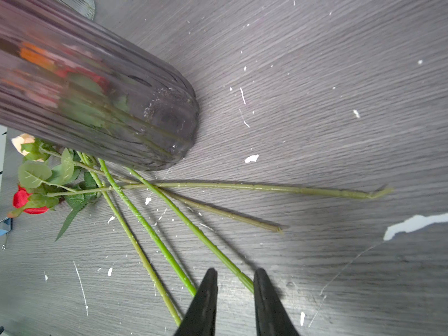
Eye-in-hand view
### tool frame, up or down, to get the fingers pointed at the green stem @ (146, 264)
Down.

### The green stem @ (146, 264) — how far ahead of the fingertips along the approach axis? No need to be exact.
Approx. 8 cm.

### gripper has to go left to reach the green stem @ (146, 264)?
Yes.

